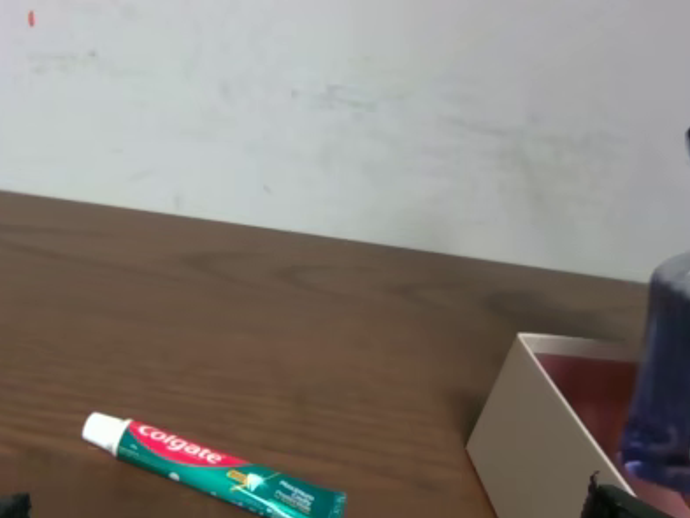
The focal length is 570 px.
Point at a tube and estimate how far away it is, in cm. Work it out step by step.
Position in the image: (301, 506)
Opposite edges: (206, 492), (220, 452)
Span in pixels = √((220 - 206)² + (492 - 452)²) = 42 px
Physical span ≈ 2.2 cm
Depth = focal length · physical span / span in pixels = 570 · 2.2 / 42 = 29.9 cm
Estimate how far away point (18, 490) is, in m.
0.286
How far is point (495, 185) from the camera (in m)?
0.598
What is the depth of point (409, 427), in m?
0.379
